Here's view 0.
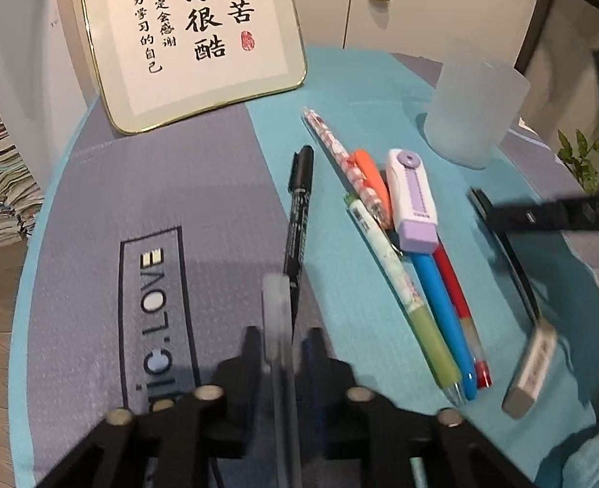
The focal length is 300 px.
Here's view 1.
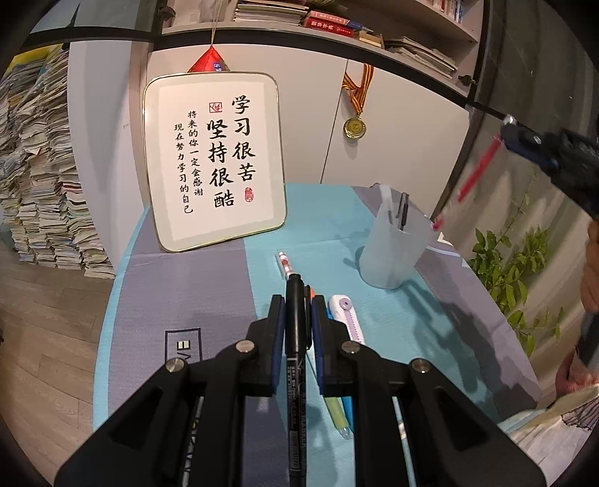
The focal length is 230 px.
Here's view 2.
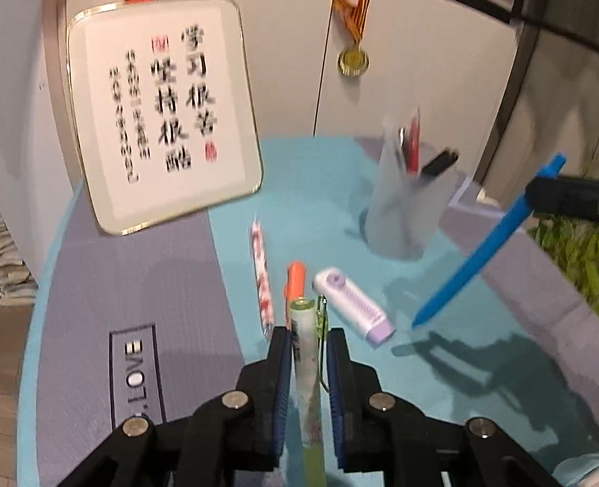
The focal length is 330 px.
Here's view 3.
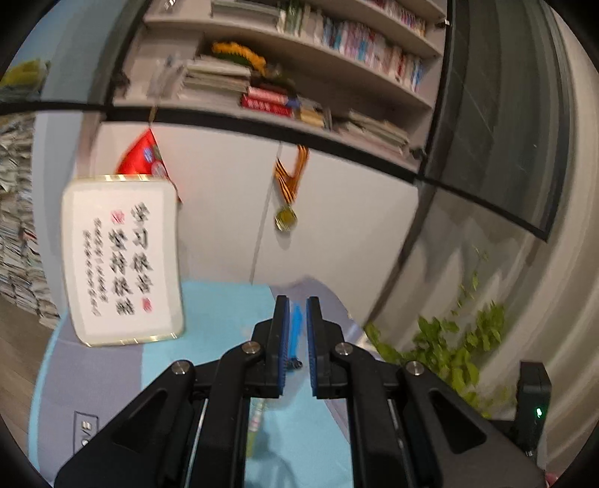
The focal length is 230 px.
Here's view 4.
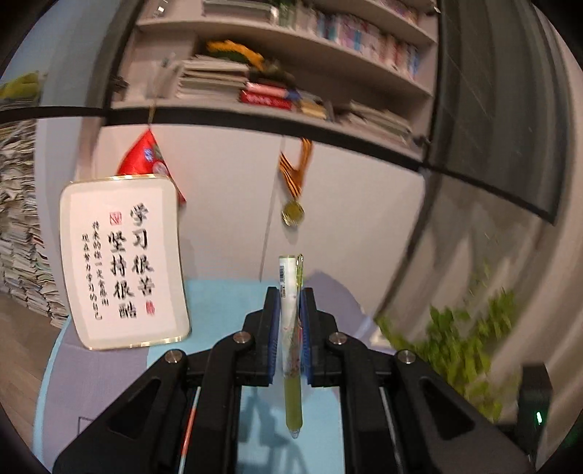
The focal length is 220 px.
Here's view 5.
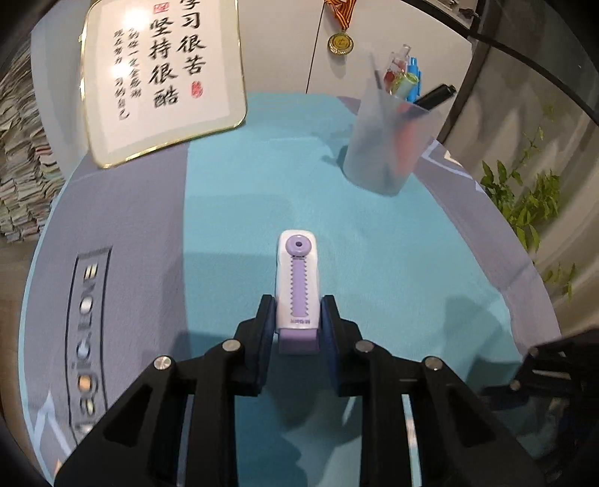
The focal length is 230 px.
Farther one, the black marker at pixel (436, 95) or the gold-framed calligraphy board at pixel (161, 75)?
The gold-framed calligraphy board.

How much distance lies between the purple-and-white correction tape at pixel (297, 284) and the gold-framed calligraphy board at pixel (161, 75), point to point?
~25.6 cm.

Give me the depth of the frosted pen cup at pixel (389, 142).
~16.5 cm.

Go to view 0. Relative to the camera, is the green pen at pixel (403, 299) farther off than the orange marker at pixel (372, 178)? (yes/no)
No.

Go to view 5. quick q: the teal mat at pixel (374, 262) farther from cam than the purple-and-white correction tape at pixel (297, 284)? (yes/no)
Yes.

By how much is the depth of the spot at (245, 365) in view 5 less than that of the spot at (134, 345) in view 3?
18.3 cm.

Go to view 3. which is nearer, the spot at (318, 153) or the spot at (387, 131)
The spot at (318, 153).

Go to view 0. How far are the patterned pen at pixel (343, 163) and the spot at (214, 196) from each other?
~8.5 cm.

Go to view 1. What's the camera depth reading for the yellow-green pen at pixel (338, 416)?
~15.8 cm.

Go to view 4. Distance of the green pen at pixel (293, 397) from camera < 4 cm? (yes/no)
No.

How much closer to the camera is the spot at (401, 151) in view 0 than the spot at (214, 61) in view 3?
28.3 cm.

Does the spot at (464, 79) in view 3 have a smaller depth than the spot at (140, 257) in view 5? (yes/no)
No.

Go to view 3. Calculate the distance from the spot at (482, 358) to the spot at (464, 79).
~102.0 cm.

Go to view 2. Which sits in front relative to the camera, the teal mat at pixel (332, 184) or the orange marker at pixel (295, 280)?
The orange marker.

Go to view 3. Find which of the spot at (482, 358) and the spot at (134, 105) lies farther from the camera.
The spot at (482, 358).

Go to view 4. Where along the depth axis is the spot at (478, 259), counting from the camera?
~53.9 cm.

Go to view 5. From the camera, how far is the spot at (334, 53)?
~42.7 cm.

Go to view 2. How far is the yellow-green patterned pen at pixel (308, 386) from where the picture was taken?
~11.7 cm.

